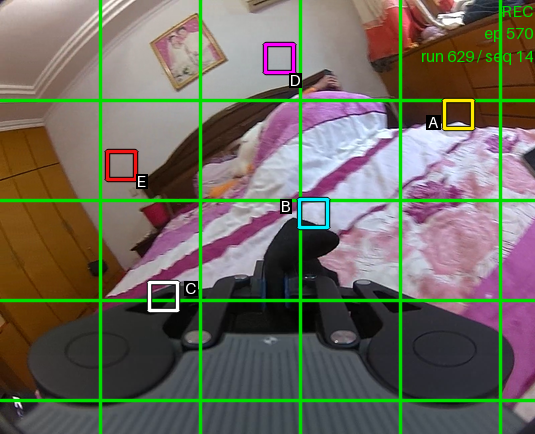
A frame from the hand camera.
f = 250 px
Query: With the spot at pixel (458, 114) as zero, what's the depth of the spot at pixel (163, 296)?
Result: About -44.7 inches.
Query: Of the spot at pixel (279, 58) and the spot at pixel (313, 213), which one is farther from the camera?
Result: Looks like the spot at pixel (279, 58).
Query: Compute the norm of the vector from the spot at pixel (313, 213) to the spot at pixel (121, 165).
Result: roughly 96.6 inches
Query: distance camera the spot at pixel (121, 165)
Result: The spot at pixel (121, 165) sits about 89.4 inches away.
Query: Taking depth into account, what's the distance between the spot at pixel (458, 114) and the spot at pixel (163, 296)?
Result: They're about 71.8 inches apart.
